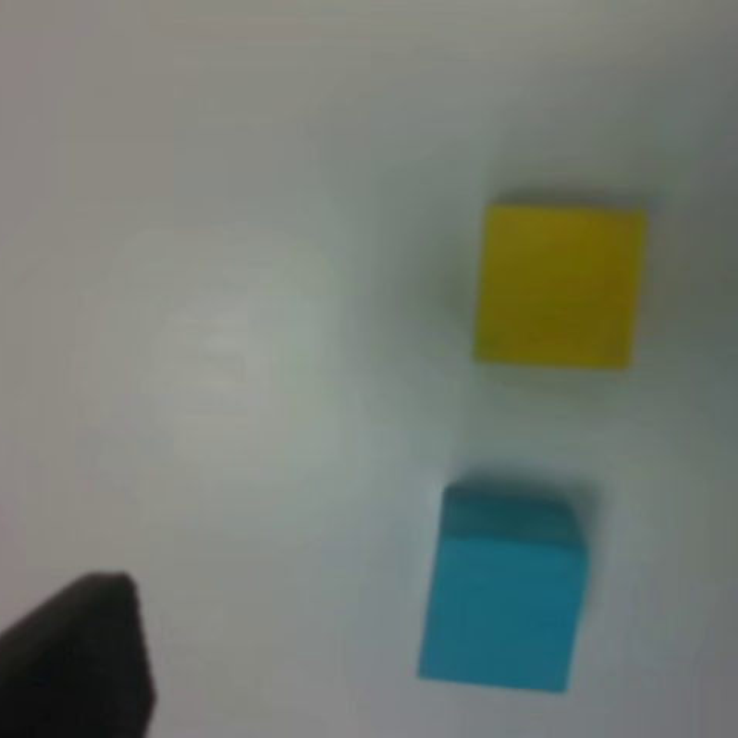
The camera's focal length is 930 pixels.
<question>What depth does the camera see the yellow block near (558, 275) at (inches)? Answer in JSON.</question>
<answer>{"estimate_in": 9}</answer>
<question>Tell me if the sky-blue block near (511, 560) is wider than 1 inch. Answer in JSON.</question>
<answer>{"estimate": true}</answer>
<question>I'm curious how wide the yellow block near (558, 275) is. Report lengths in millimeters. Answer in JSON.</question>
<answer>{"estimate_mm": 38}</answer>
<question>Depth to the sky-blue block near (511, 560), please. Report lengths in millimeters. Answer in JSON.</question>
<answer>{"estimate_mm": 243}</answer>
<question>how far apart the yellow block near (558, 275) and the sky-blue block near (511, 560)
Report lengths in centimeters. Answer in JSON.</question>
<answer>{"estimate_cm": 7}</answer>
